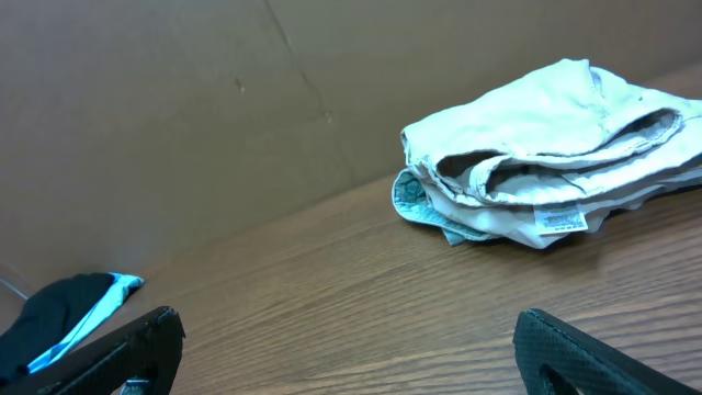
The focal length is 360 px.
[INFO] viewer distance to point [465, 347]: 287 millimetres
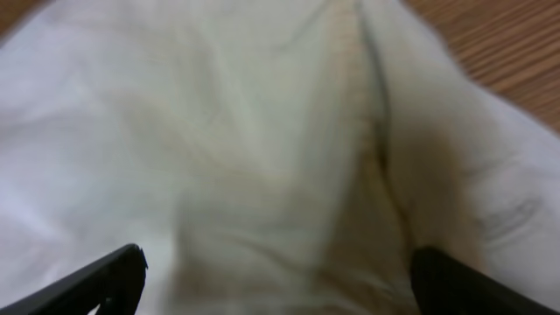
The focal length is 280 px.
[INFO] viewer distance to point [485, 282]: 65 millimetres
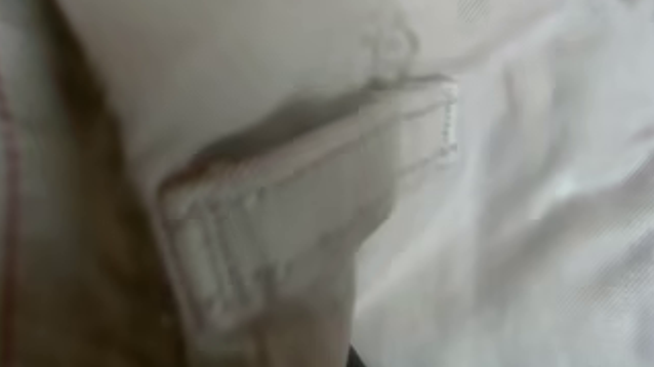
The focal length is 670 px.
[INFO] viewer distance to point [603, 35]: 151 millimetres
